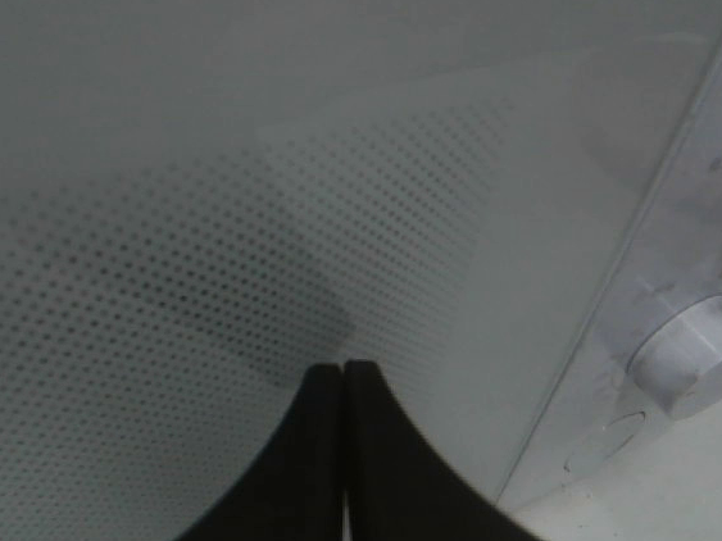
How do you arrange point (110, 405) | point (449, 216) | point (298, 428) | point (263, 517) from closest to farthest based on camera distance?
point (263, 517), point (298, 428), point (110, 405), point (449, 216)

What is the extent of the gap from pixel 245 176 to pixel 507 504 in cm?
21.7

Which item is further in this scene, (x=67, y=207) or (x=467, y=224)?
(x=467, y=224)

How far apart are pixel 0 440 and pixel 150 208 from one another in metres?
0.048

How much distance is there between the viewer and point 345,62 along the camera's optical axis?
0.100m

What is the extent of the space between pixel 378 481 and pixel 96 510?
0.076 meters

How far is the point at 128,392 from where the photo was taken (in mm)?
114

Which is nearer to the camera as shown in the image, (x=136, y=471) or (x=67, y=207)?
(x=67, y=207)

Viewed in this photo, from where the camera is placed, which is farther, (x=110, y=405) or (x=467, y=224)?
(x=467, y=224)

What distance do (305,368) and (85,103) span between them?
7.4cm

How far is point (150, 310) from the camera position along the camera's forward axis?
0.351ft

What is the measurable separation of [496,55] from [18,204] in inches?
3.28

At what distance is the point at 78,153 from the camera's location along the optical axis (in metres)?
0.086

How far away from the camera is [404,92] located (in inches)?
4.31

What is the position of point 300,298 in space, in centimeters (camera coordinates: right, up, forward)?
(-1.2, -0.5, 12.5)

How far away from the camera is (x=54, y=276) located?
0.094 metres

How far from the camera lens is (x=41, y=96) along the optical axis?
0.080 m

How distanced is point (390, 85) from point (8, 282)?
0.067 metres

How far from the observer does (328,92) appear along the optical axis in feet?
0.332

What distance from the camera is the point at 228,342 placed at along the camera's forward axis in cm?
12.1

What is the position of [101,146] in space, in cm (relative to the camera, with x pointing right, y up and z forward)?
(-3.6, 1.7, 8.7)

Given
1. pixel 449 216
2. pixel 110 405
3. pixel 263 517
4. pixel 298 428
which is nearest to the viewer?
pixel 263 517

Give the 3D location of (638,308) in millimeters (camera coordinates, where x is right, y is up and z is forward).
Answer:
(92, -12, 215)
